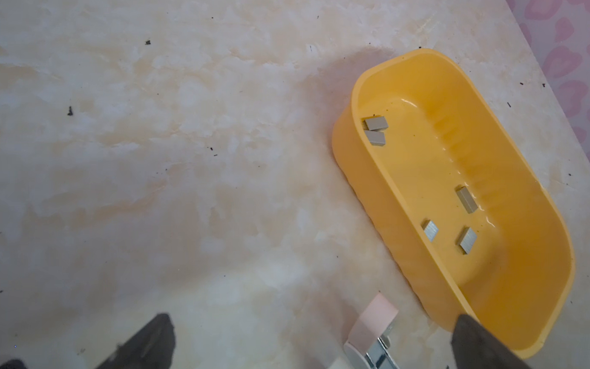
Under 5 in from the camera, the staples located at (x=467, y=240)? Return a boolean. False
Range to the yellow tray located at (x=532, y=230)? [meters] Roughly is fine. 0.28 m.
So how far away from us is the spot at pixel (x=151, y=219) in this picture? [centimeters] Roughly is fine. 21 cm.
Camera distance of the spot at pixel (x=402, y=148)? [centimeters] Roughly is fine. 31 cm.
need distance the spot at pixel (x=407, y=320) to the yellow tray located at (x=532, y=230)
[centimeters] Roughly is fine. 16 cm.
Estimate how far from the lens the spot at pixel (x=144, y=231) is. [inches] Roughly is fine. 8 in.
